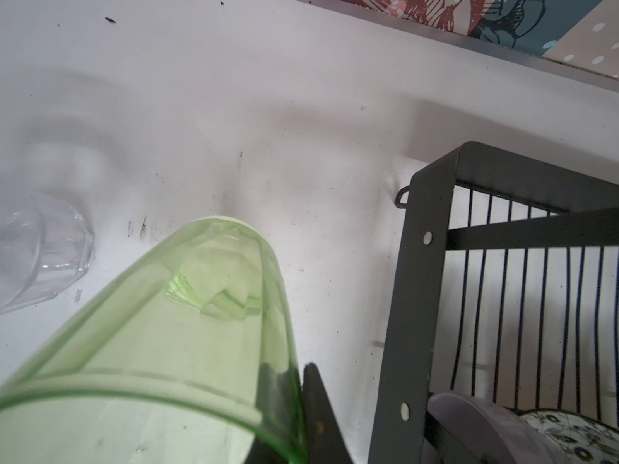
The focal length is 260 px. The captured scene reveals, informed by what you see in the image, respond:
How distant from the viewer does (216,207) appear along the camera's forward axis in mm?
201

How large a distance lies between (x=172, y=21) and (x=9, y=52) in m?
0.125

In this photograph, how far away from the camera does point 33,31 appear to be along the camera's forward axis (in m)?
0.190

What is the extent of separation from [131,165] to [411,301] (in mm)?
222

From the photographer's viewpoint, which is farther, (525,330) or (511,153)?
(525,330)

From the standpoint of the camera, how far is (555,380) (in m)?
0.229

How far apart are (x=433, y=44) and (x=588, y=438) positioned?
30.9 cm

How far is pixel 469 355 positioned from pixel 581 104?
0.266 meters

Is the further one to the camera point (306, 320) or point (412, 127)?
point (412, 127)

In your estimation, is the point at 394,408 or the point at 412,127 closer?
the point at 394,408

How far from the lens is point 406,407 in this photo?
5.98 inches

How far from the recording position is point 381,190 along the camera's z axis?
0.228 metres

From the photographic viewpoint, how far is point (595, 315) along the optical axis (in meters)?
0.240

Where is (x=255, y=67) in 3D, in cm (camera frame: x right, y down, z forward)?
(-4.7, -13.3, 22.0)

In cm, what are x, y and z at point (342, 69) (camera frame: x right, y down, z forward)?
(2.9, -13.7, 23.4)

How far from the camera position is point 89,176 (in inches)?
7.35

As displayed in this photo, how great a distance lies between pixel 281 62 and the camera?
0.224 metres
